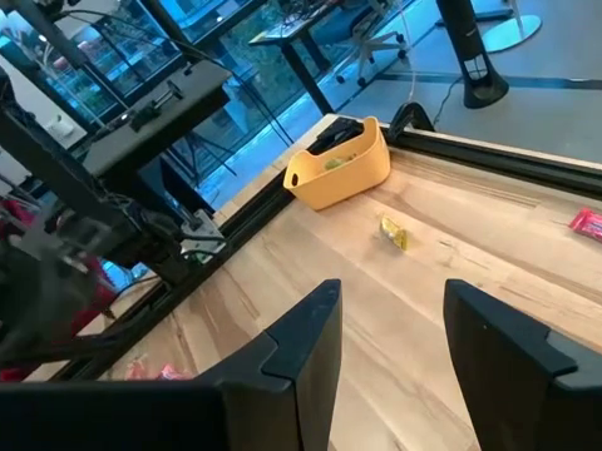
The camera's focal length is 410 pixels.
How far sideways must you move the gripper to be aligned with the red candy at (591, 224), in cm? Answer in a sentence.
Relative to the jaws, the side-to-side position of the red candy at (591, 224) is 19.0cm right.
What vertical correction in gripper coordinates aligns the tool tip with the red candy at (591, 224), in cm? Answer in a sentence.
In the gripper's frame, the vertical correction needed to align with the red candy at (591, 224) is 6.8cm down.
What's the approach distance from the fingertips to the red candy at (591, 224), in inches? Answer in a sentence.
To be level with the red candy at (591, 224), the gripper must still advance 9.4in.
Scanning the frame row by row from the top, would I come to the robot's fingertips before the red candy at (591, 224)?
No.
